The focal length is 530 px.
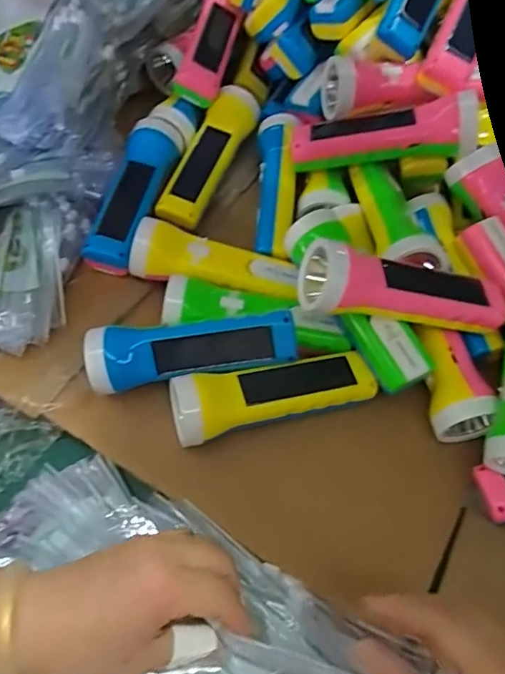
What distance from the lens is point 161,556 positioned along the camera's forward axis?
0.299m

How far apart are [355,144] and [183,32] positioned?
0.843 ft

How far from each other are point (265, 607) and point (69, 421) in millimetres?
211

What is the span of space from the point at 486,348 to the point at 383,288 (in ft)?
0.390

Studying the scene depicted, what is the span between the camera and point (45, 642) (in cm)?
27.1

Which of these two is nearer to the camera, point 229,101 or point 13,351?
point 13,351

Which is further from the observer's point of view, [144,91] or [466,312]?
[144,91]

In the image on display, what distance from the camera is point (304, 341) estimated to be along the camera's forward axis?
450mm

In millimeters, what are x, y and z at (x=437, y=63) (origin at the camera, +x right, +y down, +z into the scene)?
(160, -236, 466)

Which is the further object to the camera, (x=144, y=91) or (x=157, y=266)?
(x=144, y=91)

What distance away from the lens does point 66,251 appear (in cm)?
47.9

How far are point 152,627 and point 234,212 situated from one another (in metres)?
0.405

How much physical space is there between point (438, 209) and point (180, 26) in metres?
0.344

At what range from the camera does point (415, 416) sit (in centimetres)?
43.4

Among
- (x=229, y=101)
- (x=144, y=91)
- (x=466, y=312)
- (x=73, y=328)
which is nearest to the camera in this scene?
(x=466, y=312)

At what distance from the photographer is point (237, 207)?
1.849 feet

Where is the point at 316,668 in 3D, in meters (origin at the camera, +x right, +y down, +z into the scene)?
(0.039, 0.201, 0.317)

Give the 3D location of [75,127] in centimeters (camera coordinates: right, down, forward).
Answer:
(-16.2, -19.1, 48.7)

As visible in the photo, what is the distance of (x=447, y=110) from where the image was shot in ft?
1.510

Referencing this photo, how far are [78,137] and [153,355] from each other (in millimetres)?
227

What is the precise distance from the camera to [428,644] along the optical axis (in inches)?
9.77

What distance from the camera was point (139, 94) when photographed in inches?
24.08

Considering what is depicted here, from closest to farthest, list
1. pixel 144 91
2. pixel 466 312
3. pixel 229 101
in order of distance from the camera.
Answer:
pixel 466 312 → pixel 229 101 → pixel 144 91
